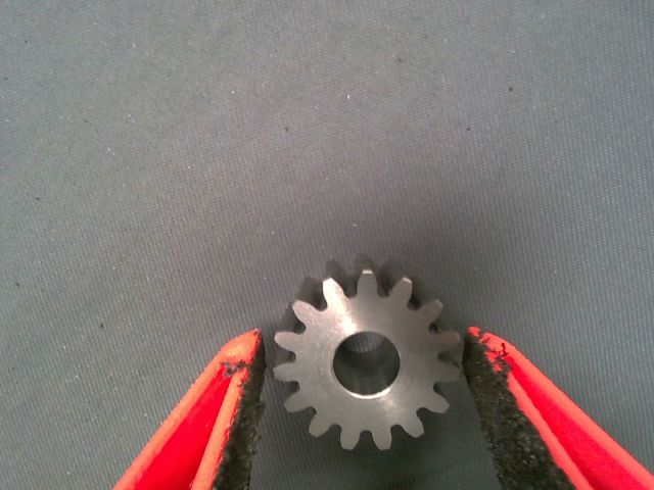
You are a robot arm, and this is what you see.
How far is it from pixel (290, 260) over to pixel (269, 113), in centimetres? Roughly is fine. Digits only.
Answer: 4
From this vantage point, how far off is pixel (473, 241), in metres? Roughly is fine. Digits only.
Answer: 0.11
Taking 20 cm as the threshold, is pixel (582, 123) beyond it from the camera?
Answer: No.
